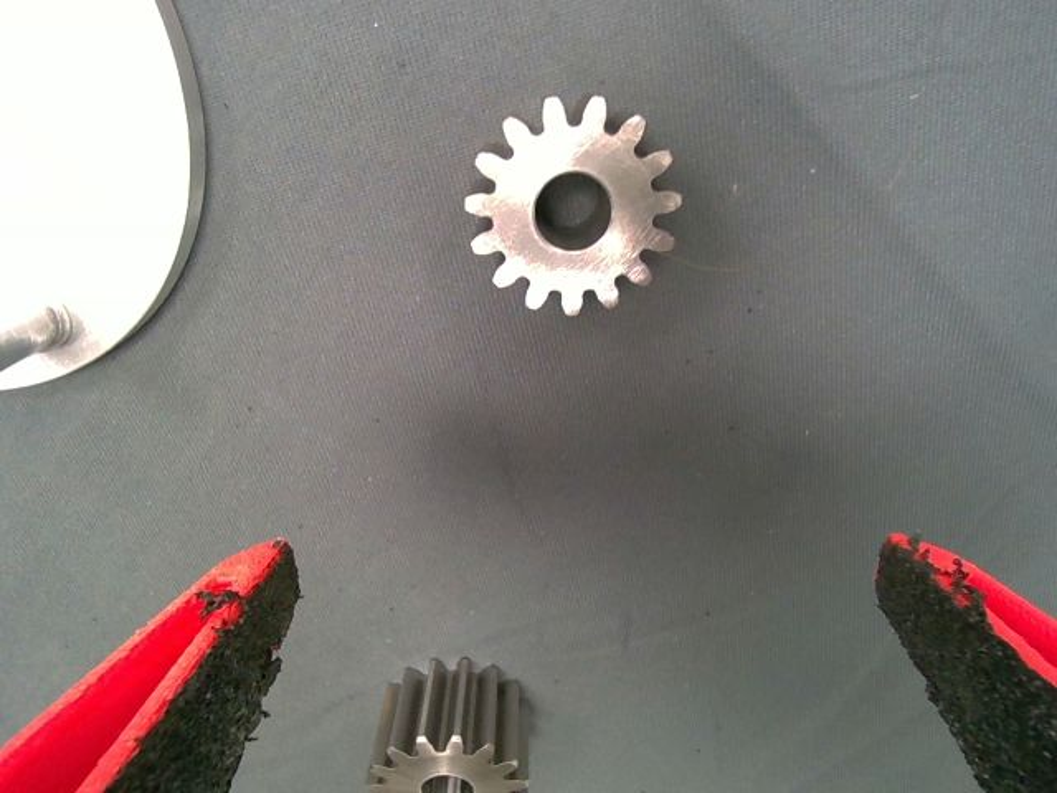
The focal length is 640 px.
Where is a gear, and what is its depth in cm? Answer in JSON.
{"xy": [570, 271], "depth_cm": 12.8}
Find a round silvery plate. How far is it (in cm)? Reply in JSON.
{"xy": [101, 131], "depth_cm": 13.0}
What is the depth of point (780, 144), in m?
0.137
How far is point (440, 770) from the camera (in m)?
0.177
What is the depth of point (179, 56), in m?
0.125
